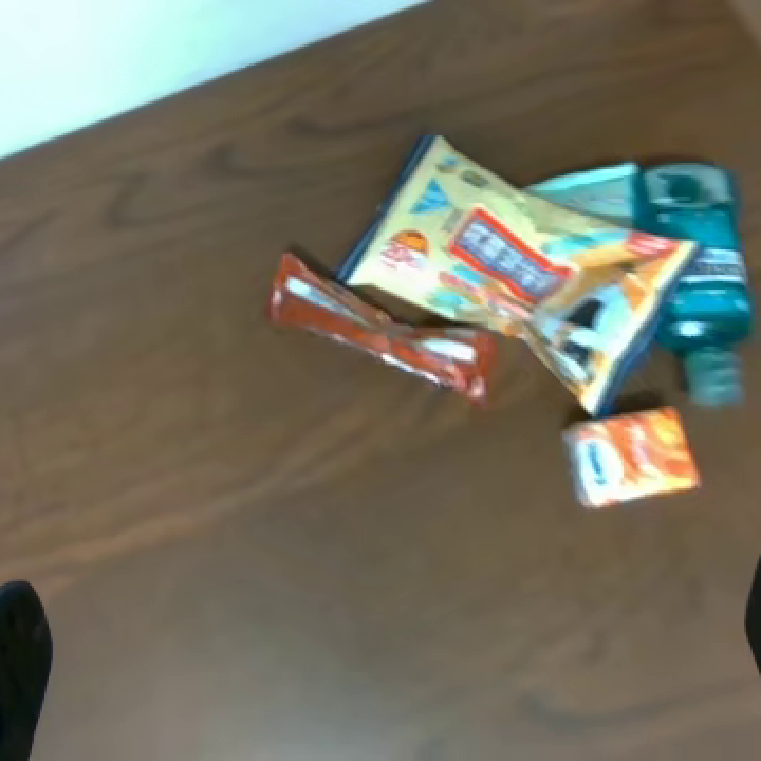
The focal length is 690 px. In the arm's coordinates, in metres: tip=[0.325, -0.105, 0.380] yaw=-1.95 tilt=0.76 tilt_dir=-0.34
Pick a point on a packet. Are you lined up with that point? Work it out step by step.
Packet: pixel (444, 356)
Going straight down, the gripper lands at: (404, 616)
Gap right in the image ≈ 0.028 m
Gap up in the image ≈ 0.164 m
Image right, in the arm's axes = (cos(yaw), sin(yaw)) = (cos(-1.95), sin(-1.95)) = (-0.370, -0.929)
Image up, in the arm's axes = (-sin(yaw), cos(yaw)) = (0.929, -0.370)
Move = gap right · image right + gap up · image up = 0.028 · (-0.370, -0.929) + 0.164 · (0.929, -0.370) = (0.142, -0.087) m
Target = tip + move = (0.325, -0.105) + (0.142, -0.087) = (0.467, -0.192) m
Length of the move = √(0.142² + (-0.087)²) = 0.167 m
Lined up (within 0.02 m)? 0.167 ≥ 0.02, so no
